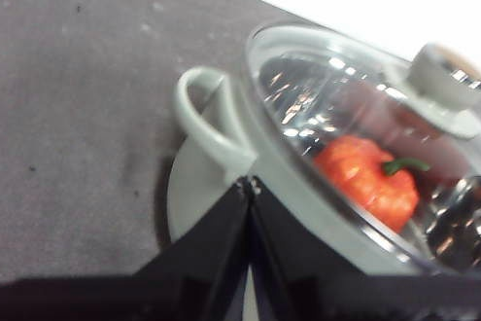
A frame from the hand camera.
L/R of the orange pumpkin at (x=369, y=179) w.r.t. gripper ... right
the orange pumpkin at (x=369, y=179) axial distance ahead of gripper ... 5.8 in
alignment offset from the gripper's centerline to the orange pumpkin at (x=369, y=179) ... right 3.3 in, then down 3.3 in
